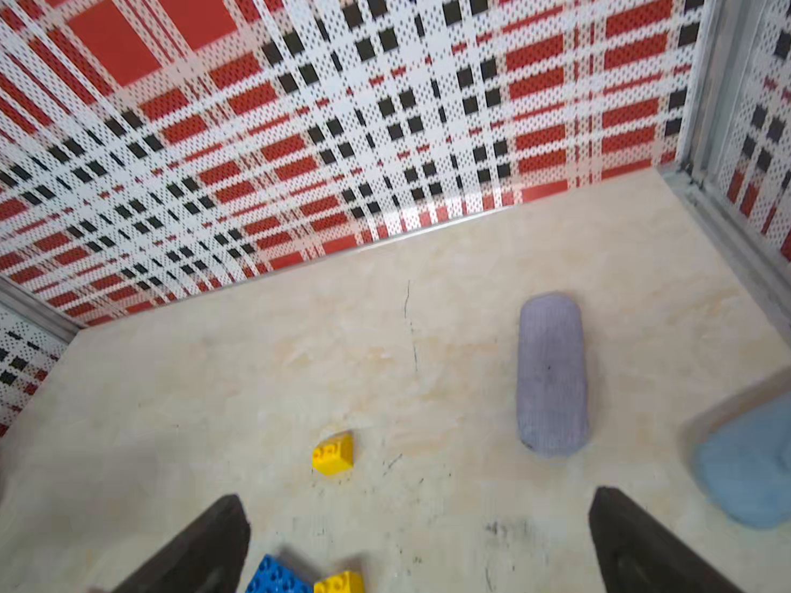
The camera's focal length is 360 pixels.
Which side of the grey pouch at x=552, y=373 would you tap to send it toward the middle of the picture, right or left? Return JSON. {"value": "right"}
Is the grey pouch at x=552, y=373 most distant from the right or left edge of the photo? Return JSON. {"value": "left"}
